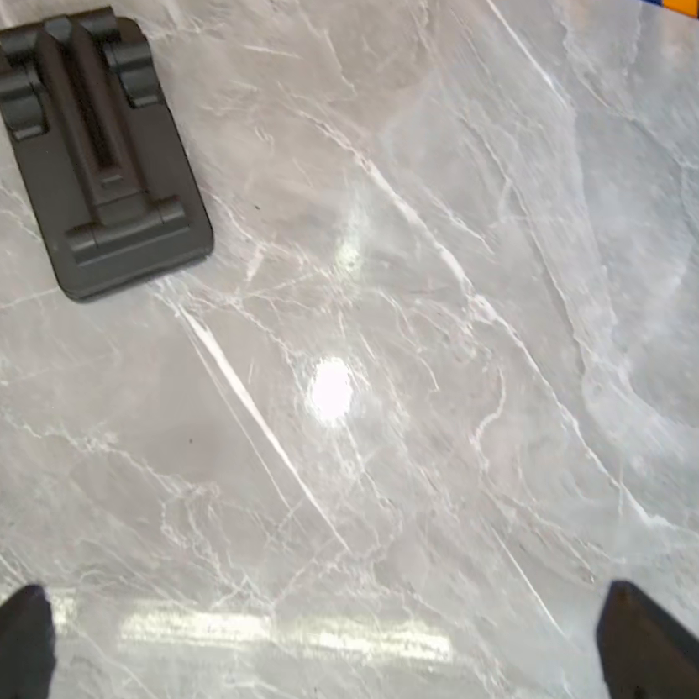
Prompt: I'm about to grab the black phone stand. How wide is it? I need it in m. Return JSON.
Response: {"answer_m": 0.066}

Prompt: Give me the range from the camera to the black phone stand. I need it in m. Return JSON.
Response: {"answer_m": 0.234}

